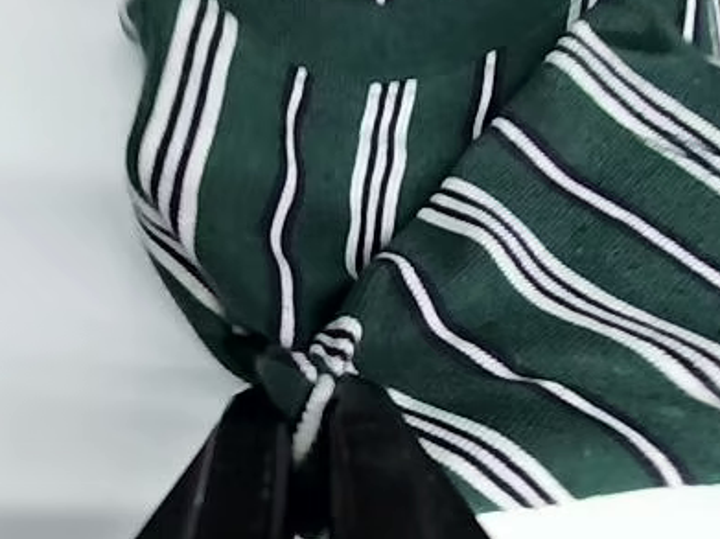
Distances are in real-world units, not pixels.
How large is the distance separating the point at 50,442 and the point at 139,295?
0.034 m

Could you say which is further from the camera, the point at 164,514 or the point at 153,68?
the point at 153,68

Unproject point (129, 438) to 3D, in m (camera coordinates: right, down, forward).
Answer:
(-0.046, 0.034, 0.108)

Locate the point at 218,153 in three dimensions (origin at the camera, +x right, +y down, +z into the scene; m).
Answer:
(-0.028, -0.023, 0.113)

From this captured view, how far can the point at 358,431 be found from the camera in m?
0.072

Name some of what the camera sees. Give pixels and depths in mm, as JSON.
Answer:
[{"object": "T-shirt", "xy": [520, 208], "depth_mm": 120}]

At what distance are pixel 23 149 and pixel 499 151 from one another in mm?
107

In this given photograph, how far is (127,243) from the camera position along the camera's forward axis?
121 mm

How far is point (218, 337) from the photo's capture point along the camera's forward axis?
10.7 centimetres

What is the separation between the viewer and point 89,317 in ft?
0.379

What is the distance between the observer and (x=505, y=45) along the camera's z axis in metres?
0.137

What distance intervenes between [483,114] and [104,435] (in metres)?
0.107

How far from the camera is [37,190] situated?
0.124 meters

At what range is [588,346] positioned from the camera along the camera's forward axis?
0.113 metres

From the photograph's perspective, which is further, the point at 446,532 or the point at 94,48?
the point at 94,48

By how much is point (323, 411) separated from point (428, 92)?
8.2 cm

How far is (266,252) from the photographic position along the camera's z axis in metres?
0.107

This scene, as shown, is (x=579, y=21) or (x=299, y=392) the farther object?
(x=579, y=21)
